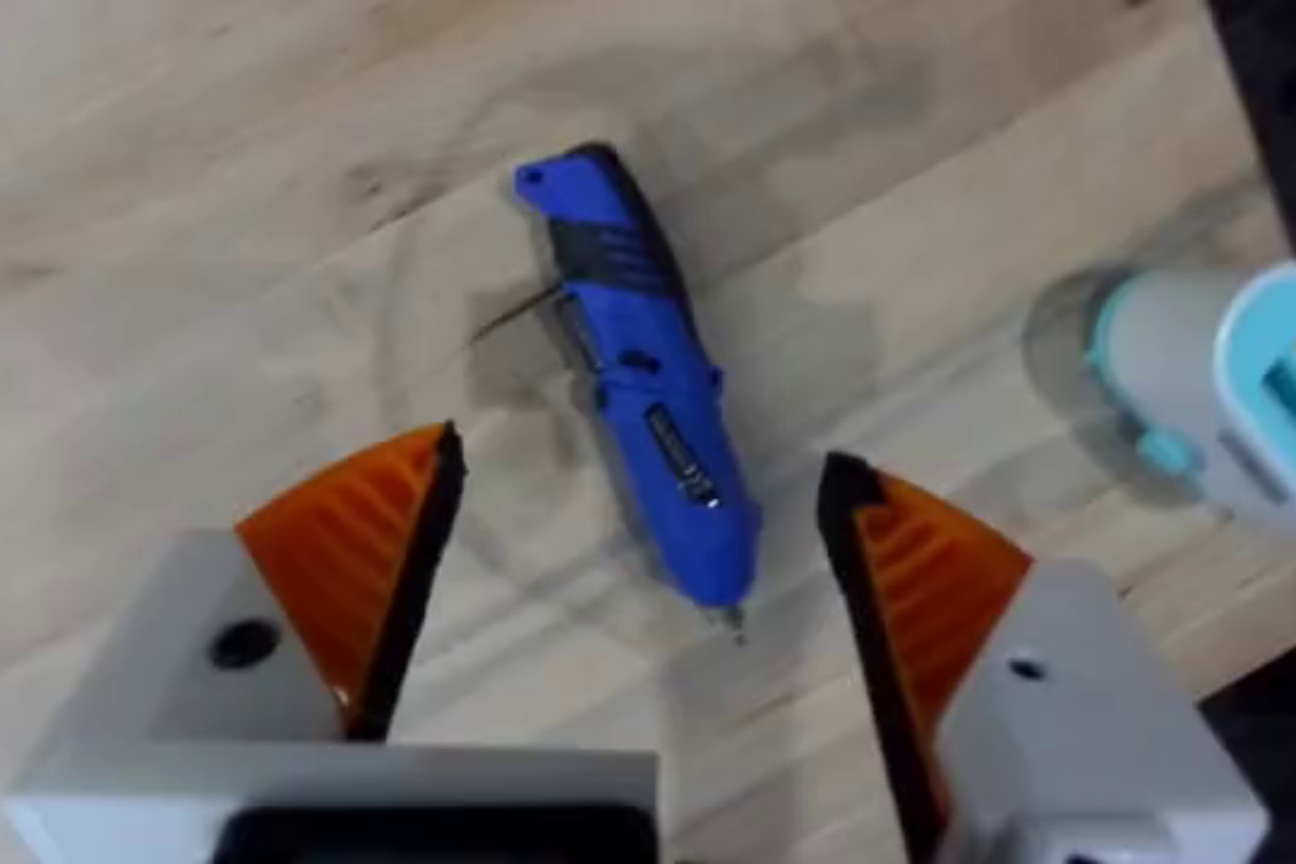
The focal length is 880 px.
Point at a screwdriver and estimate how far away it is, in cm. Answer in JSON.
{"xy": [642, 411], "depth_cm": 36.0}
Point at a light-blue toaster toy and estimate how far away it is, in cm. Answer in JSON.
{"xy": [1266, 394], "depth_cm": 33.7}
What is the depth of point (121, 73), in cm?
35.3
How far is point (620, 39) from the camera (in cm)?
37.5
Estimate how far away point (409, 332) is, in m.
0.381
